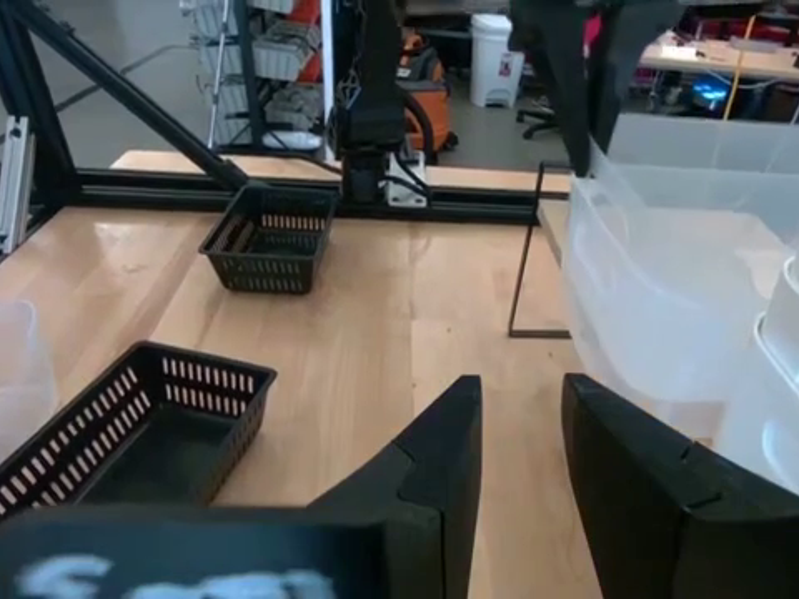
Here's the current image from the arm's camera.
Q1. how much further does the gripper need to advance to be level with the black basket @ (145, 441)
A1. 234 millimetres

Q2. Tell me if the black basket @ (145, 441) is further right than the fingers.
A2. no

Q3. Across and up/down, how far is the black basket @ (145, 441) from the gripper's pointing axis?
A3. 247 millimetres to the left and 175 millimetres down

